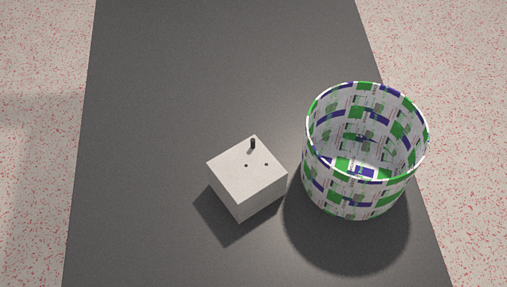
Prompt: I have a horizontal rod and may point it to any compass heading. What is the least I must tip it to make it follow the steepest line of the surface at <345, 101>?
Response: ~89 deg

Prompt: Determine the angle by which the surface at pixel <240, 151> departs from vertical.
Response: ~90 deg

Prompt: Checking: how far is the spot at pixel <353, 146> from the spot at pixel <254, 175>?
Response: ~8 inches

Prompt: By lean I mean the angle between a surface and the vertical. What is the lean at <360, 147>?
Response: ~90 deg

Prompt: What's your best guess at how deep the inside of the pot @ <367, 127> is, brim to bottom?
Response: ~5 inches

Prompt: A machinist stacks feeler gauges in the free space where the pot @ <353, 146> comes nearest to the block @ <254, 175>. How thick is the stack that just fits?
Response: ~1 inch

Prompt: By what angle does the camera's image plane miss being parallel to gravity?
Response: ~56 deg

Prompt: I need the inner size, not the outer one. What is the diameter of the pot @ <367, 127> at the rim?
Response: ~6 inches

